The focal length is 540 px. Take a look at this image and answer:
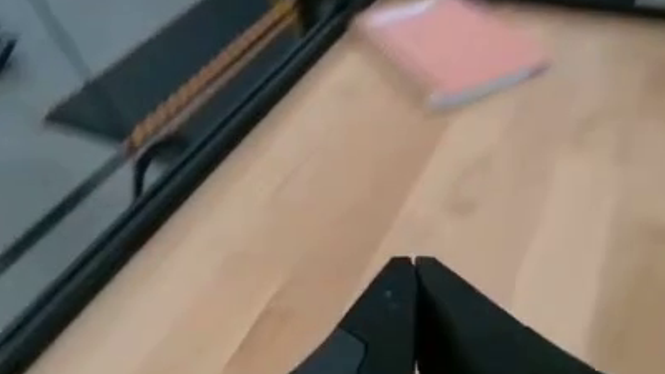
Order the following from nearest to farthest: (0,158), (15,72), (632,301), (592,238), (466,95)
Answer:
1. (632,301)
2. (592,238)
3. (466,95)
4. (0,158)
5. (15,72)

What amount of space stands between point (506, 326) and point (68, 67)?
262.1 cm

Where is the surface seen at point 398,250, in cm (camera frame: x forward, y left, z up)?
(36.2, -4.5, -4.3)

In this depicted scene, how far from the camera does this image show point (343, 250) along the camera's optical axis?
368 mm

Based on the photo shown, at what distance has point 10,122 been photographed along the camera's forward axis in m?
2.112

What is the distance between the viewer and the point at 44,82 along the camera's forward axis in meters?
2.295

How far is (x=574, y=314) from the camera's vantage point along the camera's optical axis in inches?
12.15

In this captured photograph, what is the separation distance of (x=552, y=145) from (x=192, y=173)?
0.929 ft

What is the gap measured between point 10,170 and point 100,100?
1.409 feet

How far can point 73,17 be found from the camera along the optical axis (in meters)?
2.725

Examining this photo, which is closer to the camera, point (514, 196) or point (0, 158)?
point (514, 196)

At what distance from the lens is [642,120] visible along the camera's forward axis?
16.69 inches

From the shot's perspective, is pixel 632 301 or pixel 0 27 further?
pixel 0 27

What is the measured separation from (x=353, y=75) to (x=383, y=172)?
14.2 centimetres

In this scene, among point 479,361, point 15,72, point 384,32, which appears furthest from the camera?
point 15,72

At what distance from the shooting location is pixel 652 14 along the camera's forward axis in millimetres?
526

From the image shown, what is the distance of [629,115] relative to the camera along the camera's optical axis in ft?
1.414

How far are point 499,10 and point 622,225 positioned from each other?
1.032ft

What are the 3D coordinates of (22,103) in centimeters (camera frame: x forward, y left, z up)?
(219.4, 122.6, 32.9)

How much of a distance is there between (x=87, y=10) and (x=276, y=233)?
9.253 feet

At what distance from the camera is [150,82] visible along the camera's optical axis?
7.215 ft

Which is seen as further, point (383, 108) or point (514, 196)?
point (383, 108)

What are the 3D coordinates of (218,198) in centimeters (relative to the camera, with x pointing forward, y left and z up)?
(42.1, 8.7, -0.9)
